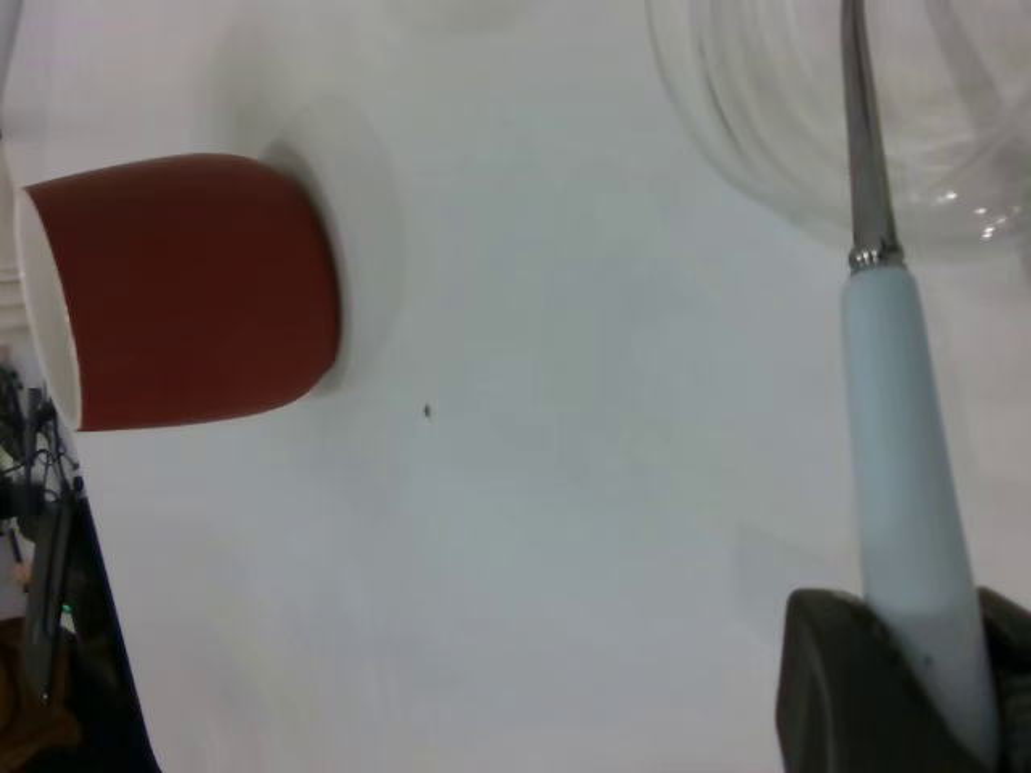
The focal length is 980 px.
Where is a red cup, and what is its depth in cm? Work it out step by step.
Position in the image: (181, 277)
Edges: (159, 160), (203, 421)
Size in pixels = sqrt((203 - 159)^2 + (421 - 160)^2) = 265 px
Physical size ≈ 8.8 cm
Distance from the camera = focal length * physical size / size in pixels = 980 * 8.8 / 265 = 32.5 cm
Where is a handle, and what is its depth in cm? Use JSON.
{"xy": [919, 580], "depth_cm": 10.6}
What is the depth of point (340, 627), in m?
0.413
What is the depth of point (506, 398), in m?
0.268
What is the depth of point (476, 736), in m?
0.328
